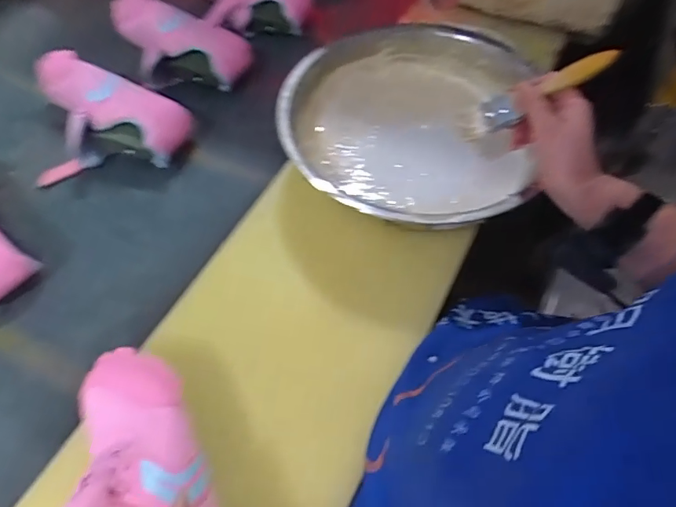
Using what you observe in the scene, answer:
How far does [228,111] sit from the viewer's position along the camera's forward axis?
0.770m

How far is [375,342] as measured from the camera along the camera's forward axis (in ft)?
1.857

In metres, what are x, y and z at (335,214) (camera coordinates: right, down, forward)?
(-0.003, -0.045, 0.564)

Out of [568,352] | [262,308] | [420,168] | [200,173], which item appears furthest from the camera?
[200,173]

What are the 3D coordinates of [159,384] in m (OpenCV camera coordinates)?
(-0.161, 0.119, 0.438)

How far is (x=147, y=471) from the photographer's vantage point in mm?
382

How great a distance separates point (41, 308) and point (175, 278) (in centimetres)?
17.0

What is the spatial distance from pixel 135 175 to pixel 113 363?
35.4 centimetres

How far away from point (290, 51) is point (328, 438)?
775 millimetres

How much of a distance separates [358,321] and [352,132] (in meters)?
0.272

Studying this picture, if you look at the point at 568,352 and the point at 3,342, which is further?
the point at 3,342

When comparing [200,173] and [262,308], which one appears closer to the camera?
[262,308]

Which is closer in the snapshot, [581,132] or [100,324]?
[581,132]

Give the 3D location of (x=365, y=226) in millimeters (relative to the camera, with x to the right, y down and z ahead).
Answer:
(32, -32, 571)

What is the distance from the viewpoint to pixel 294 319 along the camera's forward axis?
569mm

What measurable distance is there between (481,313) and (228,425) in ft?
1.013

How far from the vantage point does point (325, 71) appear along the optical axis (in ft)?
2.111

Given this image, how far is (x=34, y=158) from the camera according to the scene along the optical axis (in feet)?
2.534

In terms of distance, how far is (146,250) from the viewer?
66.4 centimetres

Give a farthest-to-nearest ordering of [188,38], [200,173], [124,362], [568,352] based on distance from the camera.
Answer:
[188,38] → [200,173] → [124,362] → [568,352]

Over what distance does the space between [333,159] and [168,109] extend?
0.291 meters

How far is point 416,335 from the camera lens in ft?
1.848

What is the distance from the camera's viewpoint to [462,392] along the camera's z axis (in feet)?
1.213
